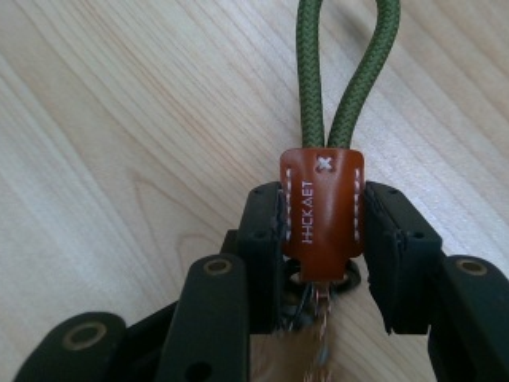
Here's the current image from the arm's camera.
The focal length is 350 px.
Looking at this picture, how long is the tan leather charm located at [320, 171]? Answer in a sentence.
Based on the photo, the length of the tan leather charm located at [320, 171] is estimated at 0.032m.
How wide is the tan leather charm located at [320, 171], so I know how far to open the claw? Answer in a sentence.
To fit around the tan leather charm located at [320, 171], the fingers should spread 0.019m.
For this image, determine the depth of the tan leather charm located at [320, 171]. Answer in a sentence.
Relative to the camera, the tan leather charm located at [320, 171] sits at a depth of 0.084m.
